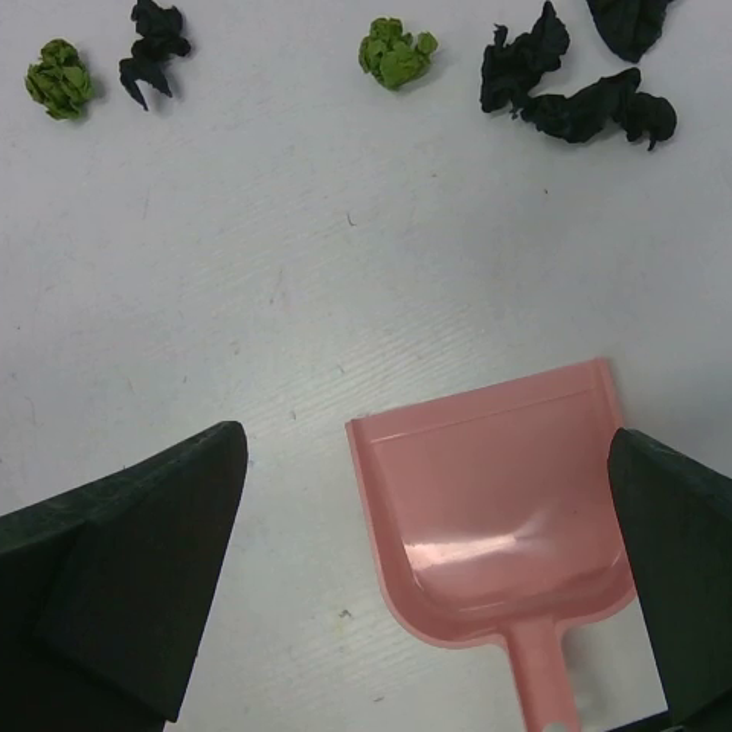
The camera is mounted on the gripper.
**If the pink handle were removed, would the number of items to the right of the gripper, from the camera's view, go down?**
Yes.

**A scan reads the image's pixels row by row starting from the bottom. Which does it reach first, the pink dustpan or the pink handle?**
The pink handle.

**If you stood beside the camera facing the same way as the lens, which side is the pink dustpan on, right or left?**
Right.

